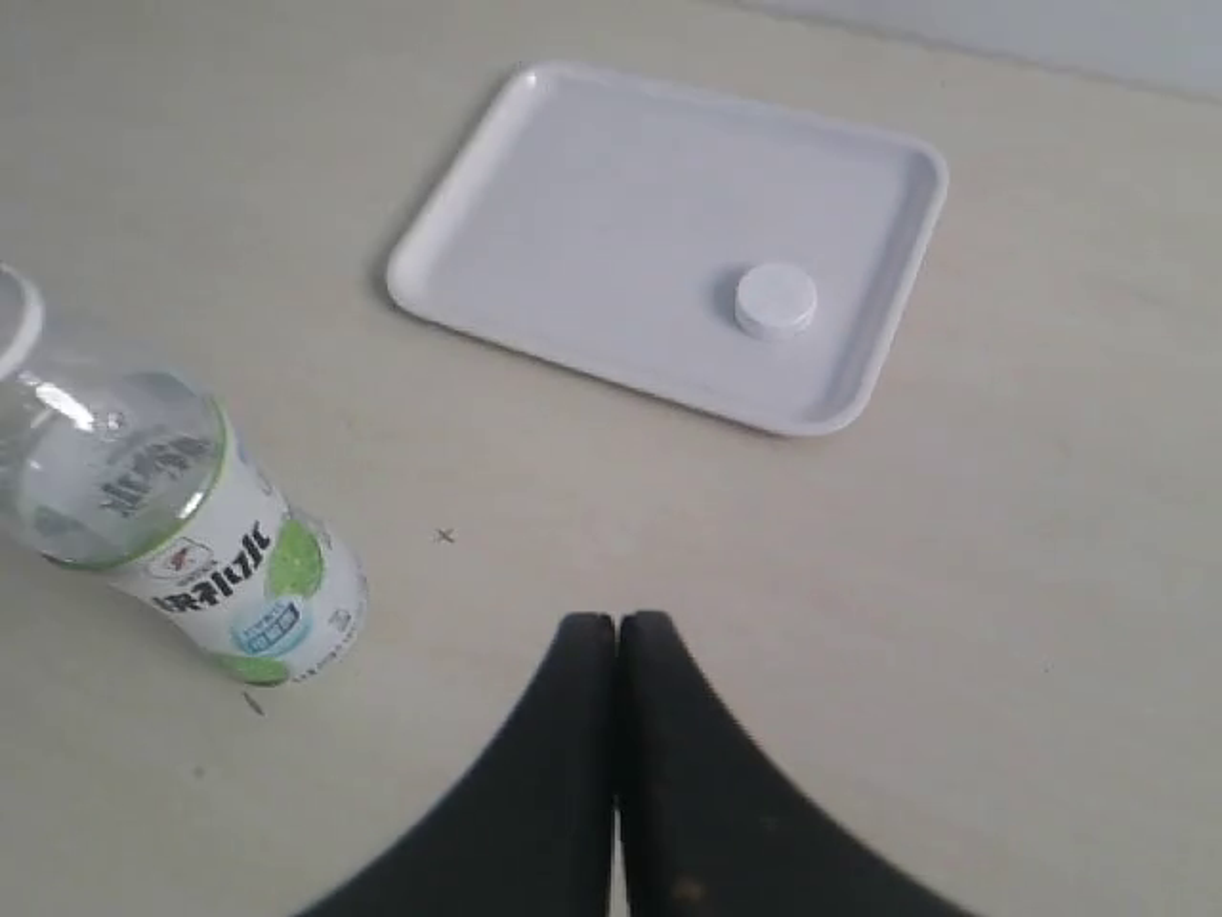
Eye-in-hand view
Query: From this photo, how wide is the white tray? Measure in inches. Leave out the unit.
Result: 10.1
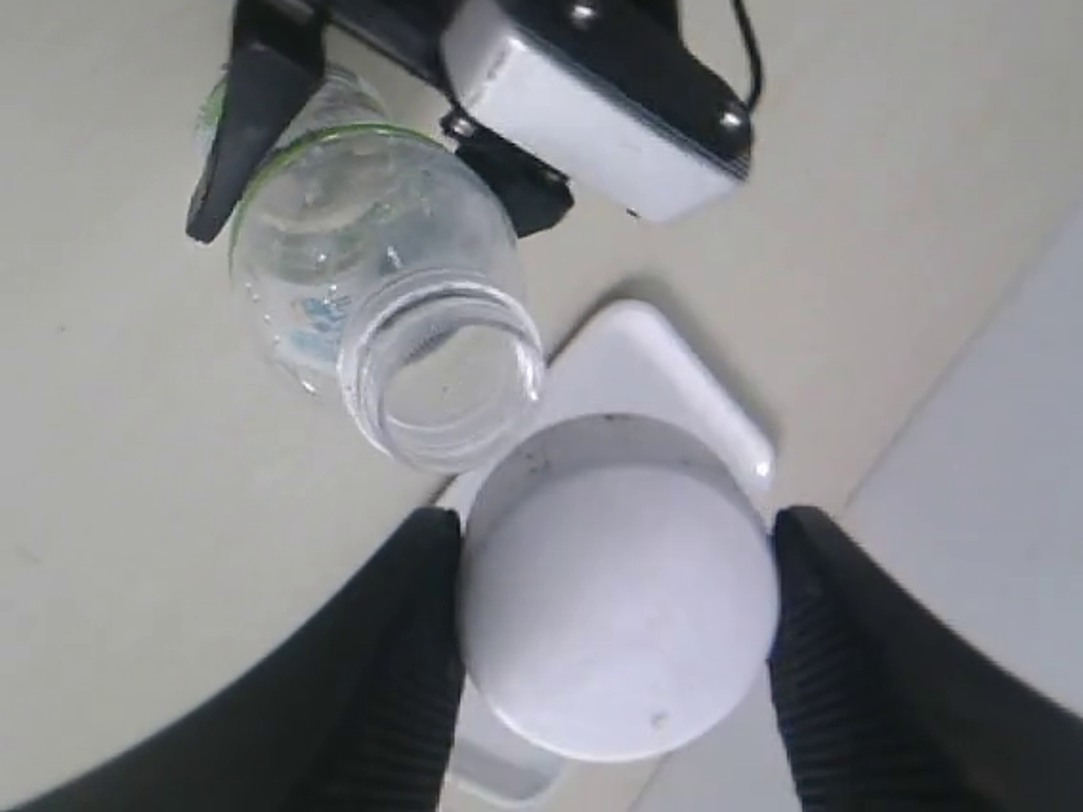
Query: From this photo, how wide is the bottle? Measure in inches. Leave out the unit.
Result: 2.6
